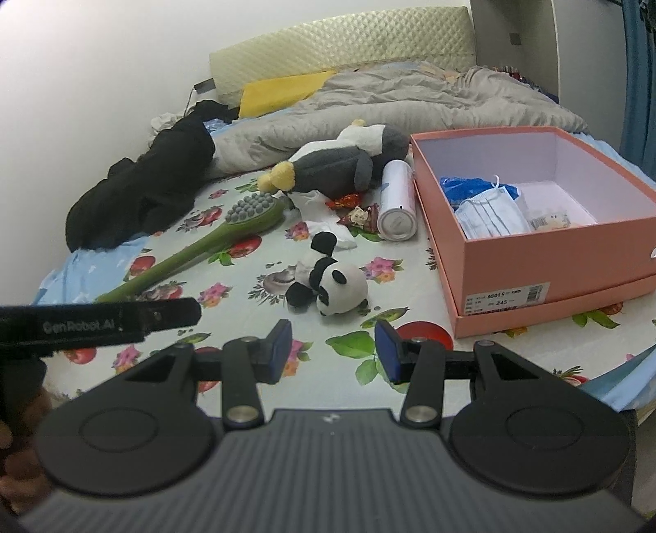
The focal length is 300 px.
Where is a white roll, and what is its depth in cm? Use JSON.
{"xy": [397, 219], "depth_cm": 43.1}
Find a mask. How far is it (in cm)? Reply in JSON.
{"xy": [490, 213], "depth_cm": 37.7}
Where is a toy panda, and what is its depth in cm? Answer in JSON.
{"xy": [338, 285], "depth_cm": 32.2}
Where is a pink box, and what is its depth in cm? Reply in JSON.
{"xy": [591, 260], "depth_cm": 21.5}
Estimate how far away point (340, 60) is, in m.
1.713
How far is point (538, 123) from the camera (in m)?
0.679
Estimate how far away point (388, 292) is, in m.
0.367
